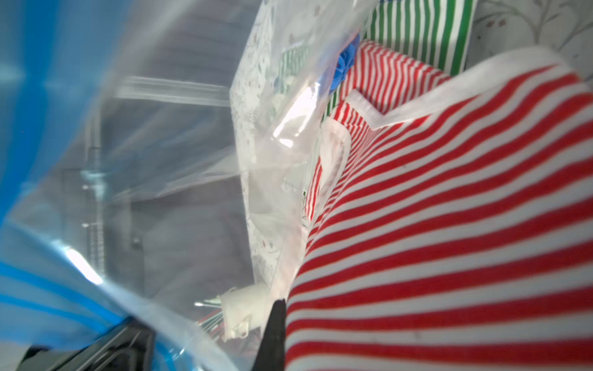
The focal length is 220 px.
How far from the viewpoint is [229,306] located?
1.617 feet

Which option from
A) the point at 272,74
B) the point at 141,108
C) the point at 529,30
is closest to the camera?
the point at 529,30

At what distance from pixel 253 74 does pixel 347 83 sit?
0.42 m

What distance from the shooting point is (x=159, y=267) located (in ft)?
1.92

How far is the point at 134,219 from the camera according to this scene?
0.59 metres

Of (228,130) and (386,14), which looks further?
(228,130)

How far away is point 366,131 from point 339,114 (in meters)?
0.03

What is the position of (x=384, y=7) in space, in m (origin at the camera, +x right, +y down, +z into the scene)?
(0.074, -0.139, 0.188)

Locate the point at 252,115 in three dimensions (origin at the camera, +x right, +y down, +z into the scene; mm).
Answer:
(-111, -163, 558)

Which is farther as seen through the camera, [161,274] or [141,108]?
[141,108]

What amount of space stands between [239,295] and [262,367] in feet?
1.67

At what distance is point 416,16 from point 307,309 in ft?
0.66

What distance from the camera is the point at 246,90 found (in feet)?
1.92

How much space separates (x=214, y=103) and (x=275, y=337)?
0.79 meters

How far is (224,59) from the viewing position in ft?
2.09

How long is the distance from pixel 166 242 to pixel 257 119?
402mm

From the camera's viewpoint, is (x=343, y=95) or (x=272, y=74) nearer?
(x=343, y=95)

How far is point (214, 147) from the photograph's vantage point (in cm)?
72.5

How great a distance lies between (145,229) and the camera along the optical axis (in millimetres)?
597

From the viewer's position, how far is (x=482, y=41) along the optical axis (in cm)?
15.5

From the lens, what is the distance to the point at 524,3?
0.14m

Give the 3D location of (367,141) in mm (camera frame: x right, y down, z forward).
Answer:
(48, -28, 152)

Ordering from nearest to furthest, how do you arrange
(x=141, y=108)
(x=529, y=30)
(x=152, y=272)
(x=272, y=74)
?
(x=529, y=30) < (x=272, y=74) < (x=152, y=272) < (x=141, y=108)
